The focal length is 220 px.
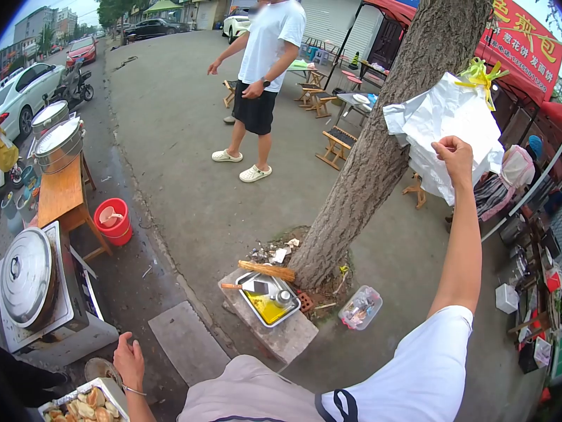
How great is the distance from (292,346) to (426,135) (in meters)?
1.176

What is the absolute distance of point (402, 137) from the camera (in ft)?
1.780

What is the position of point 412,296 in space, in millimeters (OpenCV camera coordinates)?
(1025, 678, 1379)

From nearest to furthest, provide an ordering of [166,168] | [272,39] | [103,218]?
[272,39] → [103,218] → [166,168]

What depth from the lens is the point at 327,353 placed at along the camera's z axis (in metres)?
1.175

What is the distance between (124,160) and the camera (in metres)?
2.014

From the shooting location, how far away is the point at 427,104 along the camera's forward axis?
1.229 ft

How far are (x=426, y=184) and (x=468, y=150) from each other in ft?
0.808

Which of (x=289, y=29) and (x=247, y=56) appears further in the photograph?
(x=247, y=56)

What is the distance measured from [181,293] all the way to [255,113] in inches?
53.69

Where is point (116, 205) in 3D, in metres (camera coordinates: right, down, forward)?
(-1.306, -0.036, 1.353)

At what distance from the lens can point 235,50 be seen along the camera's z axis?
1.200m

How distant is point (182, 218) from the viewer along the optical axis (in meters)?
1.737

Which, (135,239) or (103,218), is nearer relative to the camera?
(103,218)

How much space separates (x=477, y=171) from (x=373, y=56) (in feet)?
22.657

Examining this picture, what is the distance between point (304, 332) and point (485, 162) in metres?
1.198

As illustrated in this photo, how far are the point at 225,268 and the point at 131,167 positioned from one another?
5.242 feet

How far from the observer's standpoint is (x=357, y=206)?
2.597 ft

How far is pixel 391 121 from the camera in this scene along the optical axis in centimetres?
48.4

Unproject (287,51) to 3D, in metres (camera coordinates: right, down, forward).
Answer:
(0.030, -0.926, 1.020)

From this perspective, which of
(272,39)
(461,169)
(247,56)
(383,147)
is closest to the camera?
(461,169)

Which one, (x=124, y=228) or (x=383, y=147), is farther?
(x=124, y=228)

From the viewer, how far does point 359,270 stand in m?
1.560
